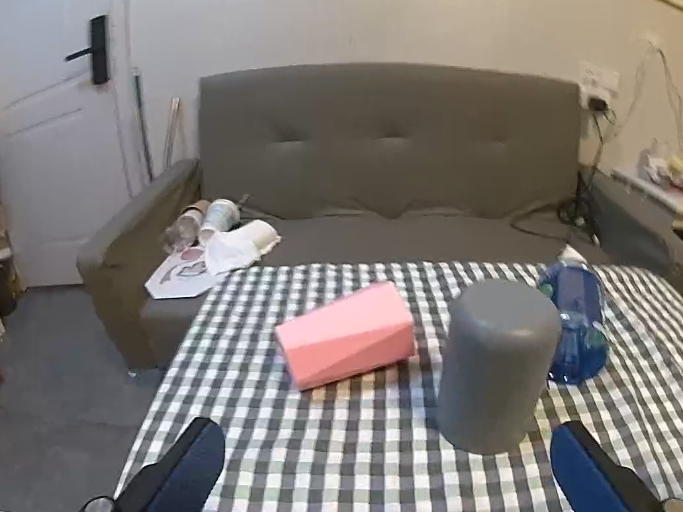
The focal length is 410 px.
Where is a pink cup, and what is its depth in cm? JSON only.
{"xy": [346, 344], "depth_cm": 28.9}
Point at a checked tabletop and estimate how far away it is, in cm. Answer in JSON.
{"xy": [363, 491], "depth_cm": 23.3}
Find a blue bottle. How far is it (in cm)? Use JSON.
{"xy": [574, 332], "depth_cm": 28.3}
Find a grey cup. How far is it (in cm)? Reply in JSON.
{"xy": [495, 365], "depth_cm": 21.8}
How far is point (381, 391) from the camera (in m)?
0.309
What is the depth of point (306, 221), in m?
1.110
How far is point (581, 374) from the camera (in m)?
0.301
